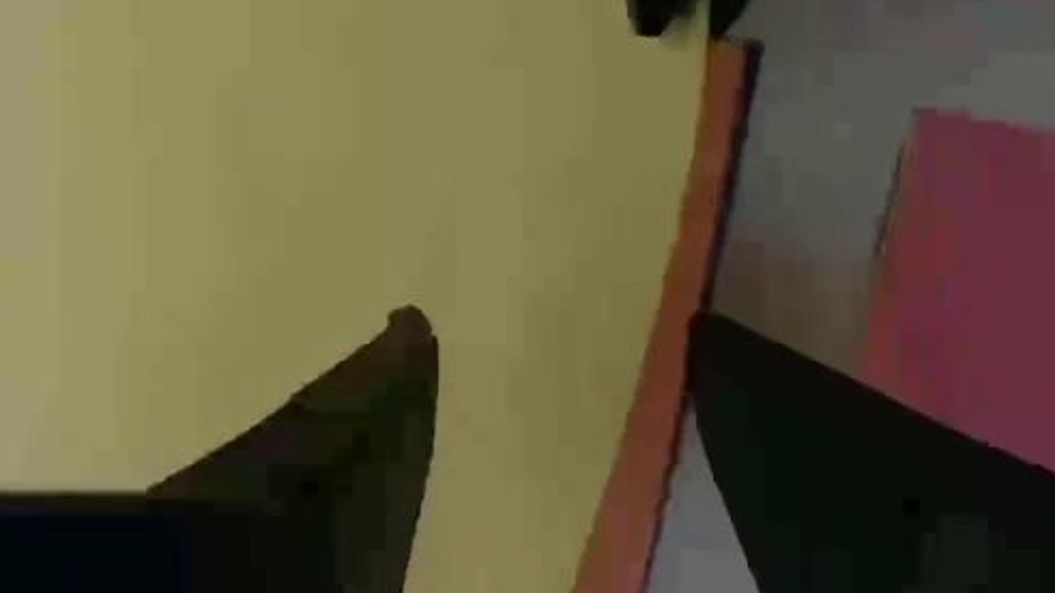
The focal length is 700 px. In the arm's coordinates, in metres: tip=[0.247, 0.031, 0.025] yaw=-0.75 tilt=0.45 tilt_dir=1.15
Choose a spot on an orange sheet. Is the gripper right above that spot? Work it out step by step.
Orange sheet: pixel (665, 392)
Where the gripper would land: (565, 335)
Offset right in the picture ≈ 0.018 m
Offset up in the picture ≈ -0.011 m
Picture right, in the arm's axes = (cos(yaw), sin(yaw)) = (cos(-0.75), sin(-0.75)) = (0.732, -0.682)
Picture up, in the arm's axes = (-sin(yaw), cos(yaw)) = (0.682, 0.732)
Move = offset right · picture right + offset up · picture up = 0.018 · (0.732, -0.682) + (-0.011) · (0.682, 0.732) = (0.006, -0.020) m
New position = tip + move = (0.247, 0.031) + (0.006, -0.020) = (0.253, 0.011) m
Distance to move = √(0.006² + (-0.020)²) = 0.021 m
Lined up (within 0.02 m)? 0.021 ≥ 0.02, so no
